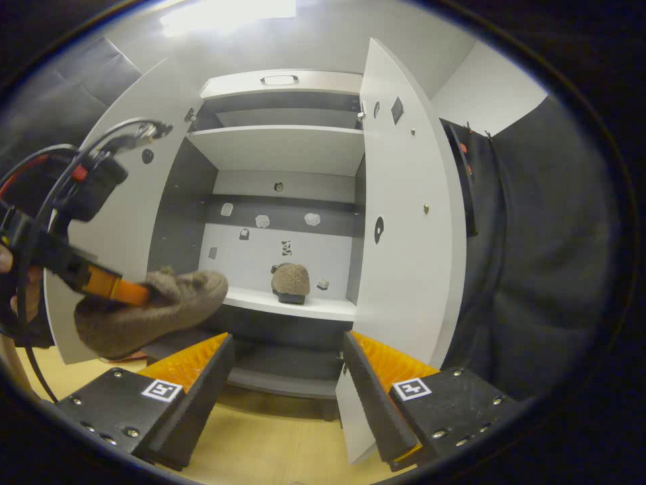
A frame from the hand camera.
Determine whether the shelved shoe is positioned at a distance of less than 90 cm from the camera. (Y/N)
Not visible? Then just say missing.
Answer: Y
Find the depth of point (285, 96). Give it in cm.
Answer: 49.2 cm
